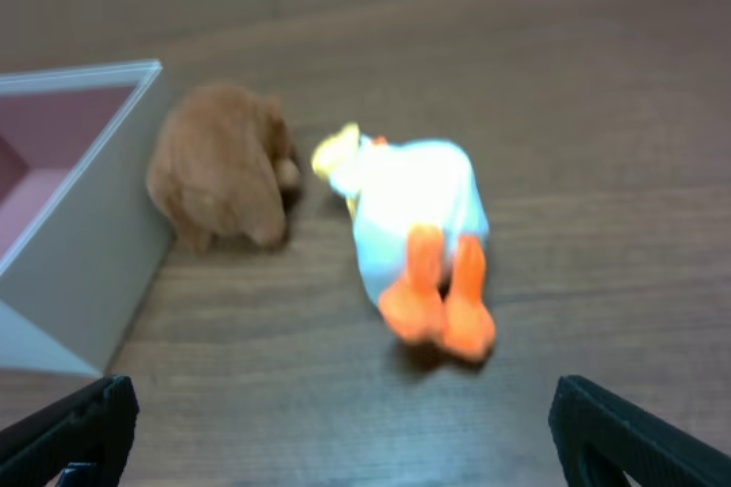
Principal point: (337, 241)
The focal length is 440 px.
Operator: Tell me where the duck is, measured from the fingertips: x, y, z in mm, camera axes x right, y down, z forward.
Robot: (34, -64, 125)
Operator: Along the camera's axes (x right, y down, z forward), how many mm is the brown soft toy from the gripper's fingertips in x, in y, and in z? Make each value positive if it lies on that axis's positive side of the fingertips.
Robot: (-68, -78, 168)
